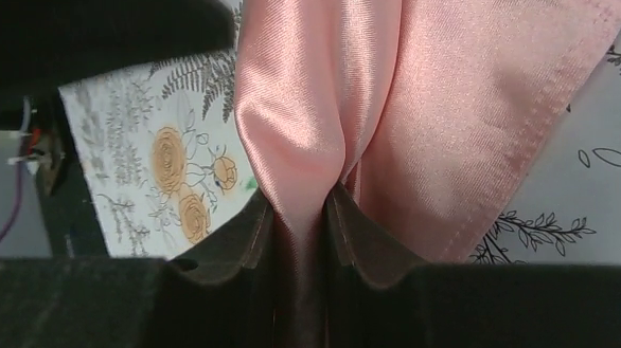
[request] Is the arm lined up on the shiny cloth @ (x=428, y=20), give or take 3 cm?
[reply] no
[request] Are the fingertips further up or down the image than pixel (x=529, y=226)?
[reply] up
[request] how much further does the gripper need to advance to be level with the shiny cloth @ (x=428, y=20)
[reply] 0.030 m
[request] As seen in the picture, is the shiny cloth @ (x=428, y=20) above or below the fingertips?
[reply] above
